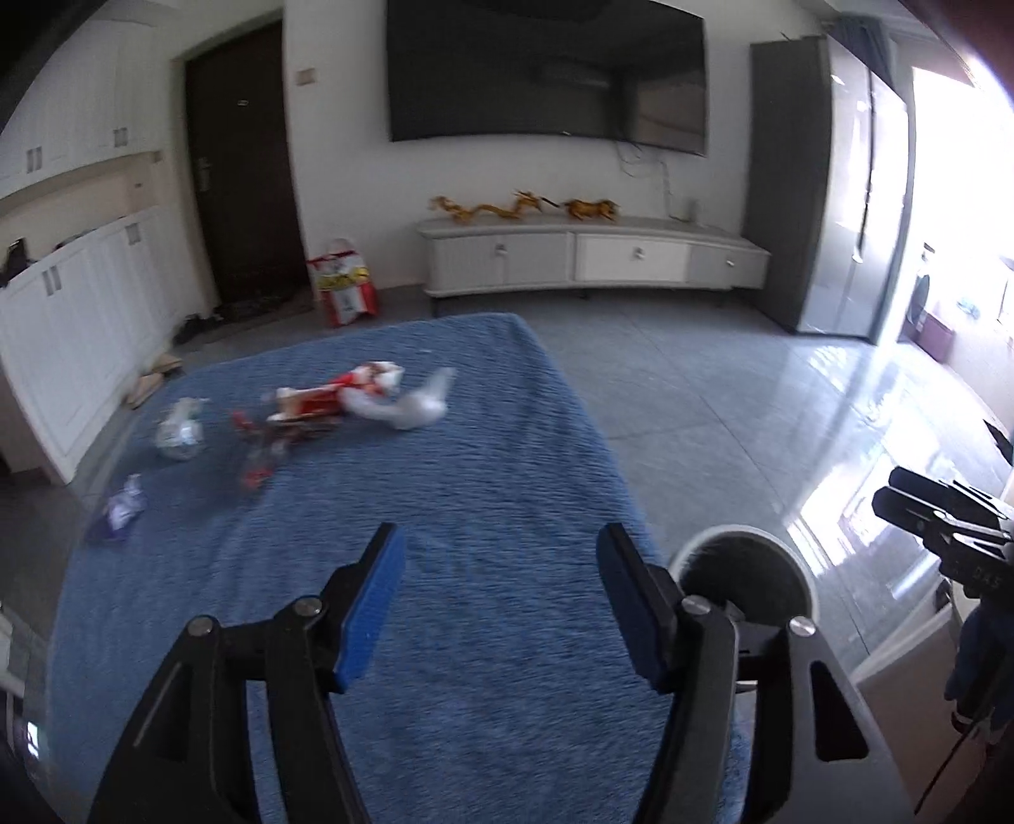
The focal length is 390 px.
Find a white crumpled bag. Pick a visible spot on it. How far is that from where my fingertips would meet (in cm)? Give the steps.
Where the fingertips would meet: pixel (501, 528), depth ≈ 13.1 cm
White crumpled bag: pixel (419, 406), depth ≈ 35.0 cm
Forward = object depth − fingertip depth = 35.0 − 13.1 = 21.9 cm
Right of the fingertips ≈ -7.5 cm
Down from the fingertips ≈ -5.4 cm
Straight-line distance = √(forward² + right² + down²) = √(21.9² + (-7.5)² + (-5.4)²) = 23.8 cm
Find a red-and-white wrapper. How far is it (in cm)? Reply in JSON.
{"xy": [330, 397], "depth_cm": 35.1}
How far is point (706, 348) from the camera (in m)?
1.44
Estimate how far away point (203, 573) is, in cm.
23.2
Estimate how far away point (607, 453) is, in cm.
33.6
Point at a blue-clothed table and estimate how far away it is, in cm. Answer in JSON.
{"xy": [507, 634], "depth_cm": 21.4}
